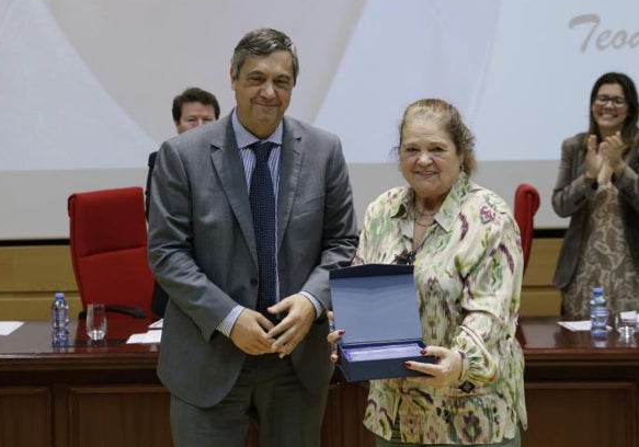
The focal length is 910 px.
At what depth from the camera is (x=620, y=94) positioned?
356 centimetres

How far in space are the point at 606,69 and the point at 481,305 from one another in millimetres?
2982

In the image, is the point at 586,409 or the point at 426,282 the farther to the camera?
the point at 586,409

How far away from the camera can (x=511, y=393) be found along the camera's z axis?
1.87 metres

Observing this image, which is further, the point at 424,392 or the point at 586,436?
the point at 586,436

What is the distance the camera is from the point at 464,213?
1876mm

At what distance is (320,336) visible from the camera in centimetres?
221

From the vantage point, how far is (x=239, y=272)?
6.98 ft

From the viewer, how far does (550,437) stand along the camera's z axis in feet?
9.38

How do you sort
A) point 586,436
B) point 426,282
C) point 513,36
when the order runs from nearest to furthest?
point 426,282, point 586,436, point 513,36

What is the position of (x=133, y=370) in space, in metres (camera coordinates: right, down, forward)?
(-0.59, 0.46, 2.89)

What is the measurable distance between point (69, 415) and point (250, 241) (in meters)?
1.14

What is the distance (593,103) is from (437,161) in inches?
77.6

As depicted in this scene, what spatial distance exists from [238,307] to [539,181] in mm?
2834

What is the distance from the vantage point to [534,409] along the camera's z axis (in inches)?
113

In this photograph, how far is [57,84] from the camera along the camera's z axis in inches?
183

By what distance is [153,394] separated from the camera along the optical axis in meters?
2.89

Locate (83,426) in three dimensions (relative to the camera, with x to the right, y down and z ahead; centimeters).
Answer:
(-74, 64, 289)

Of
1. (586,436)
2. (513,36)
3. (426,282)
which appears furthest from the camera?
(513,36)

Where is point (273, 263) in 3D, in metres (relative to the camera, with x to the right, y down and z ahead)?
(-0.11, 0.09, 2.14)

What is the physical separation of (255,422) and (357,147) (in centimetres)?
251

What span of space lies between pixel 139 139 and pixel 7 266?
1077 mm

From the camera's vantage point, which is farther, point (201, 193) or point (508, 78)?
point (508, 78)
